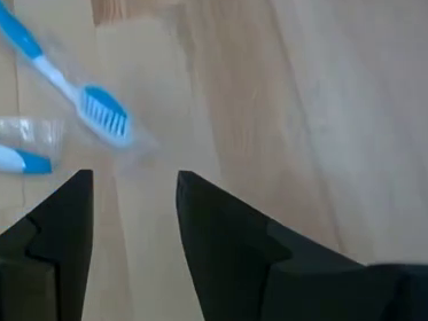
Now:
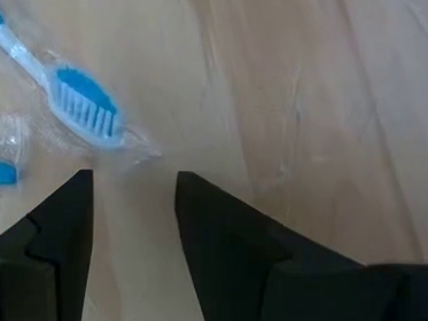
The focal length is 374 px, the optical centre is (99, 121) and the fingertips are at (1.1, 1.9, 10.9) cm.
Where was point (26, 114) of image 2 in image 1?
[60, 119]
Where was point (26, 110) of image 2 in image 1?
[60, 117]
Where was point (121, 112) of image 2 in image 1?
[130, 117]
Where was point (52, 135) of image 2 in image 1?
[79, 136]
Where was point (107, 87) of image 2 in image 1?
[120, 100]
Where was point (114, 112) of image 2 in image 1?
[125, 117]
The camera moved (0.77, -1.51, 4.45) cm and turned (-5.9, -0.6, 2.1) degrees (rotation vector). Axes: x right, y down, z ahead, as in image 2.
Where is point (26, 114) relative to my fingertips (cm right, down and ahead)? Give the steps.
Match in image 1: (60, 119)
Lens distortion: small
With the camera's turn undone = (60, 119) rotated by (5.9, 0.6, -2.1) degrees = (63, 82)
Parallax in x = 63 − 26 = 37 px
Pixels from centre = 63 − 99 = -36 px
Depth = (focal length × move right − pixels from centre × move ahead) / parallax = (374 × 0.77 − (-36) × 4.45) / 37 = (287.98 − (-160.2)) / 37 = 448.18 / 37 = 12.1 cm
Right of the camera = (x − centre x) × depth / focal length = (26 − 99) × 12.1 / 374 = -2.4 cm
Down from the camera = (y − centre y) × depth / focal length = (114 − 121) × 12.1 / 374 = -0.2 cm
From the fingertips = (right, down, depth) − fingertips = (-2.4, -0.2, 12.1) − (1.1, 1.9, 10.9) = (-3.5, -2.1, 1.2) cm
Is that point where the fingertips would close? no
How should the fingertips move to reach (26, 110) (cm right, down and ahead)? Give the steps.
Match in image 1: (60, 117)
Lens distortion: small
With the camera's turn undone = (60, 117) rotated by (5.9, 0.6, -2.1) degrees = (63, 80)
Parallax in x = 63 − 26 = 37 px
Pixels from centre = 63 − 99 = -36 px
Depth = (focal length × move right − pixels from centre × move ahead) / parallax = (374 × 0.77 − (-36) × 4.45) / 37 = (287.98 − (-160.2)) / 37 = 448.18 / 37 = 12.1 cm
Right of the camera = (x − centre x) × depth / focal length = (26 − 99) × 12.1 / 374 = -2.4 cm
Down from the camera = (y − centre y) × depth / focal length = (110 − 121) × 12.1 / 374 = -0.4 cm
From the fingertips = (right, down, depth) − fingertips = (-2.4, -0.4, 12.1) − (1.1, 1.9, 10.9) = (-3.5, -2.3, 1.2) cm
Is that point where the fingertips would close? no
